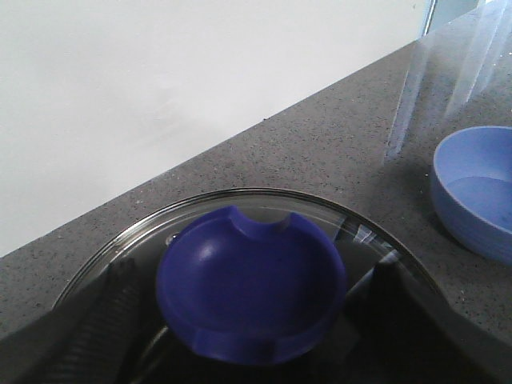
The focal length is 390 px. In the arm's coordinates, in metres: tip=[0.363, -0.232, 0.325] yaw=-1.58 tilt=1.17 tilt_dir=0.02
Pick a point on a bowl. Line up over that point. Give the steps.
Bowl: pixel (472, 168)
Where the gripper would land: (255, 310)
Offset right in the image ≈ 0.222 m
Offset up in the image ≈ 0.247 m
Image right, in the arm's axes = (cos(yaw), sin(yaw)) = (cos(-1.58), sin(-1.58)) = (-0.009, -1.000)
Image up, in the arm's axes = (-sin(yaw), cos(yaw)) = (1.000, -0.009)
Move = offset right * image right + offset up * image up = 0.222 * (-0.009, -1.000) + 0.247 * (1.000, -0.009) = (0.245, -0.224) m
New position = tip + move = (0.363, -0.232) + (0.245, -0.224) = (0.608, -0.456) m
Distance to move = sqrt(0.245^2 + (-0.224)^2) = 0.332 m
Lined up before the move (within 0.02 m)? 0.332 >= 0.02, so no
